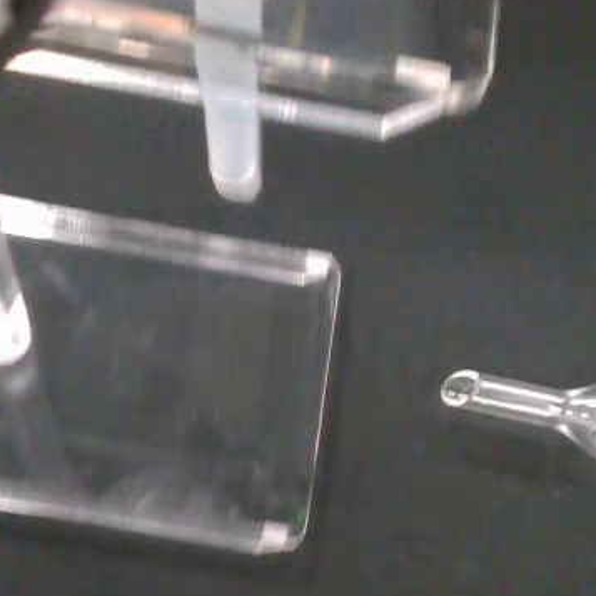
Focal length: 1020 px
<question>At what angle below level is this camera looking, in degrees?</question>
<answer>Roughly 61 deg</answer>
